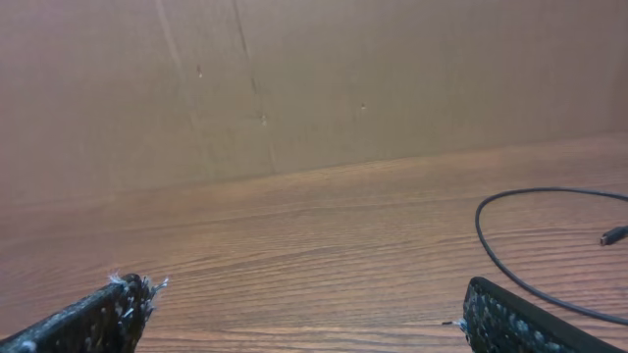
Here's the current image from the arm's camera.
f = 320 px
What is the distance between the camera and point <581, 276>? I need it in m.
Roughly 0.30 m.

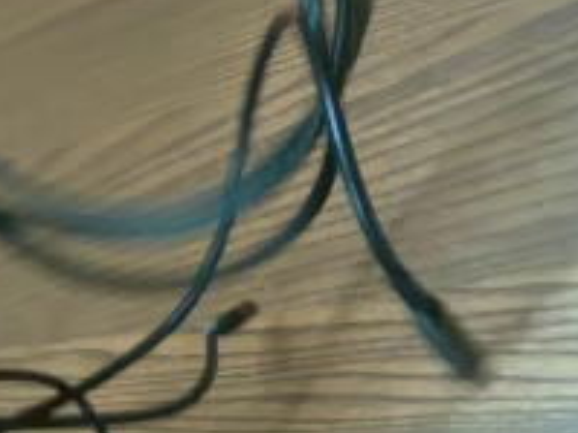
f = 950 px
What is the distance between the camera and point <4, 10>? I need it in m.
Roughly 0.63 m.

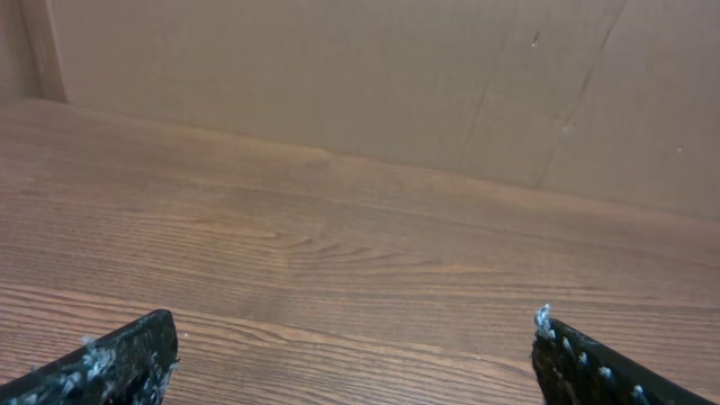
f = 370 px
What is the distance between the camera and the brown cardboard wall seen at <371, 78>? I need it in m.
Roughly 0.57 m.

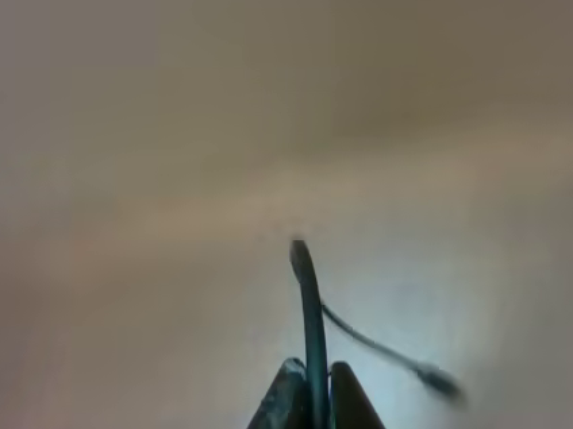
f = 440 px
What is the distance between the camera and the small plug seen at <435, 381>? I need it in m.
Roughly 0.38 m.

